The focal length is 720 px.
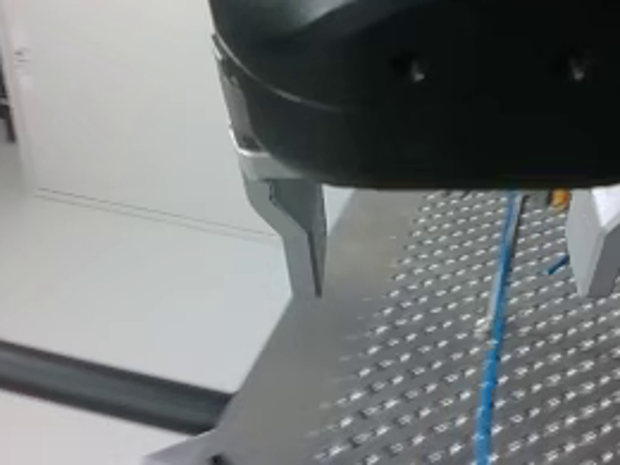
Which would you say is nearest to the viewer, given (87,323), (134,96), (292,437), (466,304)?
(292,437)

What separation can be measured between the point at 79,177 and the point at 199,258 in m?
0.38

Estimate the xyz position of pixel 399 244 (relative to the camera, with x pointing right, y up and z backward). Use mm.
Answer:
(67, -9, -541)

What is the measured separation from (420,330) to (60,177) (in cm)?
155.0

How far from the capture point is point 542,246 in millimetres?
547

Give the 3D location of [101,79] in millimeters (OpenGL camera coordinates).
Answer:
(-453, 335, -1658)

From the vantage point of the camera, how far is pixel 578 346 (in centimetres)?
45.0

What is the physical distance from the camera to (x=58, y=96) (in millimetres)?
1715

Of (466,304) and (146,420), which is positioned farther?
(466,304)

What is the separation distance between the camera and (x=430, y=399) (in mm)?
408

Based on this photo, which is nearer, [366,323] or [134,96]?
[366,323]

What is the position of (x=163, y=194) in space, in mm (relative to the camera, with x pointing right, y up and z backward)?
(-346, 91, -1782)

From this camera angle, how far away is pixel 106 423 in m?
1.29

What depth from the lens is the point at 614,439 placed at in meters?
0.39

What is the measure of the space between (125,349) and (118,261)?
0.29m

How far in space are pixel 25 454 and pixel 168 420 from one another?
0.92 meters

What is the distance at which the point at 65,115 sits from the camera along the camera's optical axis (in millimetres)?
1737

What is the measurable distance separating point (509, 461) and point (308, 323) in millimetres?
151

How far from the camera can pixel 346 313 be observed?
1.540ft

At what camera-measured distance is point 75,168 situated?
5.953ft

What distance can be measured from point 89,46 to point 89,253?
17.89 inches

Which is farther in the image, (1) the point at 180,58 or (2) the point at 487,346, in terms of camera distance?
(1) the point at 180,58

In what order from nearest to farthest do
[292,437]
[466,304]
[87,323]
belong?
[292,437] → [466,304] → [87,323]
